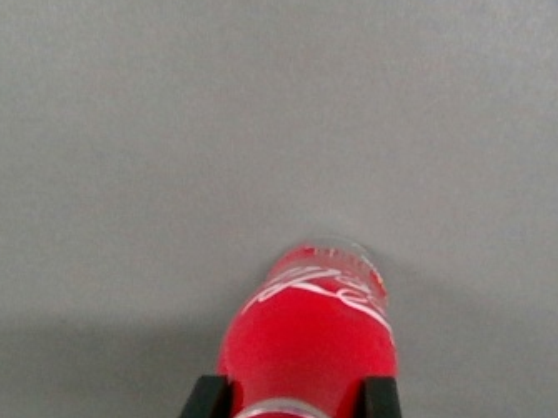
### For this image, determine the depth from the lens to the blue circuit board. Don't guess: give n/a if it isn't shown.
n/a

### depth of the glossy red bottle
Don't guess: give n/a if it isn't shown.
Approx. 14.8 cm

